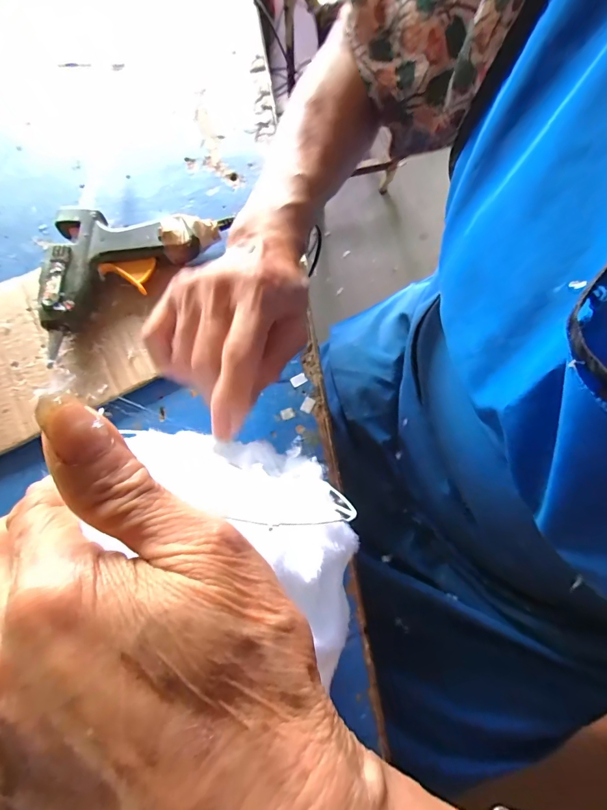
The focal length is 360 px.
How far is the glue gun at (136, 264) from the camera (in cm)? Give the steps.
Edge pixels: (48, 360), (224, 228)
Real size: about 18.0 cm
Apparent size = sqrt((224 - 48)^2 + (360 - 228)^2) = 220 px
Depth = focal length * real size / apparent size = 360 * 18.0 / 220 = 29.5 cm
